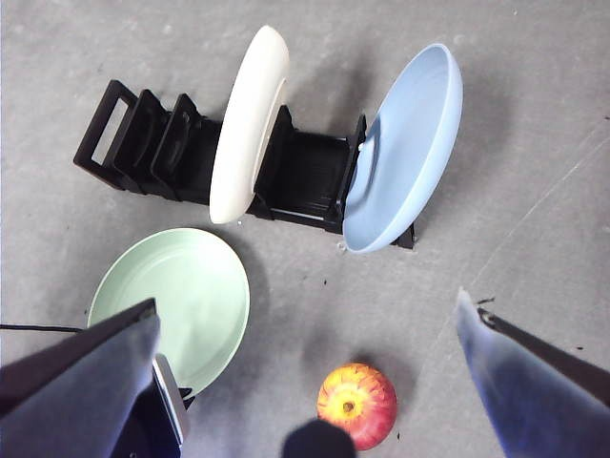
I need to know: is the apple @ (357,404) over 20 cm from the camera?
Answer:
Yes.
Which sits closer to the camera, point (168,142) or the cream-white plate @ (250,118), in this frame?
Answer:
The cream-white plate @ (250,118).
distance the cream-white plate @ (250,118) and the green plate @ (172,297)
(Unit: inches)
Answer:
10.4 in.
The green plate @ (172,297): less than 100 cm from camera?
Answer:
Yes.
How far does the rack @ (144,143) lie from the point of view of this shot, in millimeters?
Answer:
553 mm.
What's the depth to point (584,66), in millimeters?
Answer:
482 mm.
